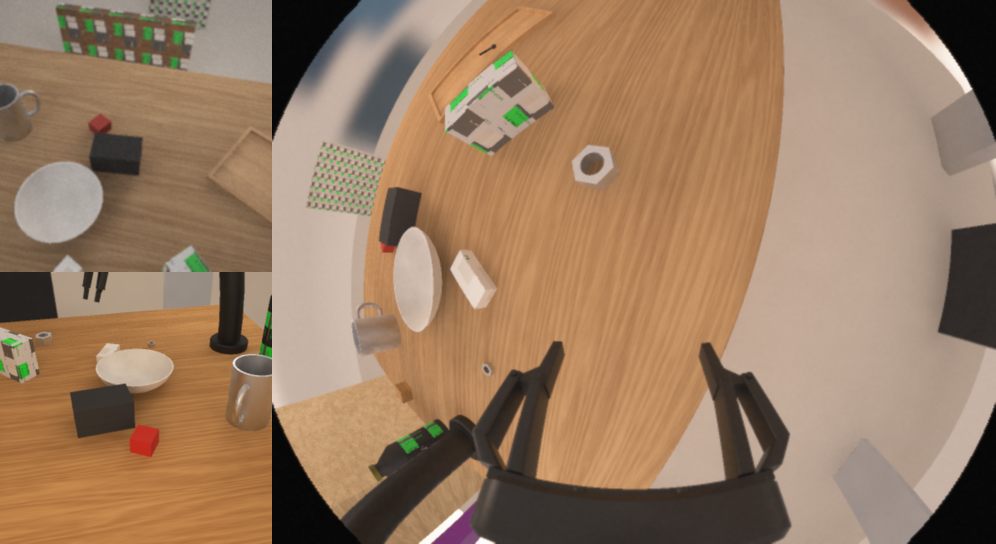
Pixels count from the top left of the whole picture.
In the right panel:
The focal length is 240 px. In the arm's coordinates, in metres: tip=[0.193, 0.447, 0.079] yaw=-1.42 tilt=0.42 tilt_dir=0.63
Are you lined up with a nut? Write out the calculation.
Nut: at (588, 162)
Spot straight below the gripper: (646, 327)
Offset right in the image ~ -0.060 m
Offset up in the image ~ 0.160 m
Image right, in the arm's axes = (cos(yaw), sin(yaw)) = (cos(-1.42), sin(-1.42)) = (0.150, -0.989)
Image up, in the arm's axes = (-sin(yaw), cos(yaw)) = (0.989, 0.150)
Move = offset right * image right + offset up * image up = -0.060 * (0.150, -0.989) + 0.160 * (0.989, 0.150) = (0.149, 0.083) m
Target = tip + move = (0.193, 0.447) + (0.149, 0.083) = (0.342, 0.530) m
Length of the move = sqrt(0.149**2 + 0.083**2) = 0.171 m
Lined up (within 0.02 m)? 0.171 >= 0.02, so no
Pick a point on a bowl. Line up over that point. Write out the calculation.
Bowl: at (416, 279)
Spot straight below the gripper: (646, 327)
Offset right in the image ~ -0.386 m
Offset up in the image ~ 0.032 m
Image right, in the arm's axes = (cos(yaw), sin(yaw)) = (cos(-1.42), sin(-1.42)) = (0.150, -0.989)
Image up, in the arm's axes = (-sin(yaw), cos(yaw)) = (0.989, 0.150)
Move = offset right * image right + offset up * image up = -0.386 * (0.150, -0.989) + 0.032 * (0.989, 0.150) = (-0.026, 0.387) m
Target = tip + move = (0.193, 0.447) + (-0.026, 0.387) = (0.167, 0.834) m
Length of the move = sqrt((-0.026)**2 + 0.387**2) = 0.388 m
Lined up before moving (within 0.02 m)? 0.388 >= 0.02, so no
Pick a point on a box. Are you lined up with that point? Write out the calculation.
Box: at (472, 279)
Spot straight below the gripper: (646, 327)
Offset right in the image ~ -0.200 m
Offset up in the image ~ 0.040 m
Image right, in the arm's axes = (cos(yaw), sin(yaw)) = (cos(-1.42), sin(-1.42)) = (0.150, -0.989)
Image up, in the arm's axes = (-sin(yaw), cos(yaw)) = (0.989, 0.150)
Move = offset right * image right + offset up * image up = -0.200 * (0.150, -0.989) + 0.040 * (0.989, 0.150) = (0.010, 0.204) m
Target = tip + move = (0.193, 0.447) + (0.010, 0.204) = (0.203, 0.651) m
Length of the move = sqrt(0.010**2 + 0.204**2) = 0.204 m
Lined up (within 0.02 m)? 0.204 >= 0.02, so no
